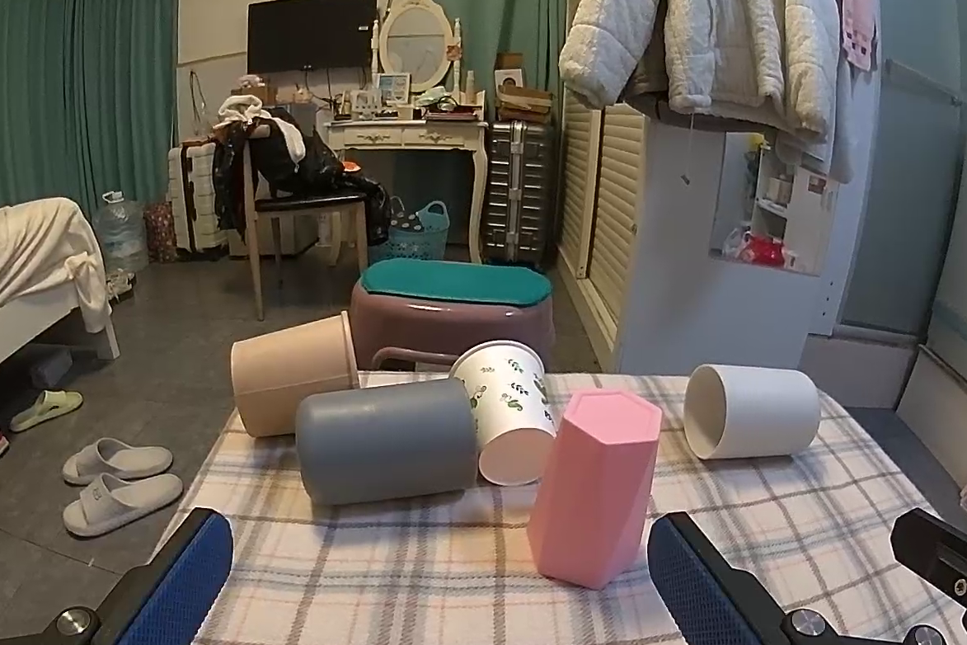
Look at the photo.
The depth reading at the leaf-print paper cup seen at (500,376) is 33.6 centimeters.
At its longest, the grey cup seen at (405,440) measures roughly 10.2 centimeters.
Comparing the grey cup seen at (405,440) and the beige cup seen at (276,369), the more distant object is the beige cup.
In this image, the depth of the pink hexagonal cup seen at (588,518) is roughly 23.7 centimeters.
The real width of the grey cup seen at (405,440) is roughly 6.7 centimeters.
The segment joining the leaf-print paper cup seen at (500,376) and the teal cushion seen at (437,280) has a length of 52.1 centimeters.
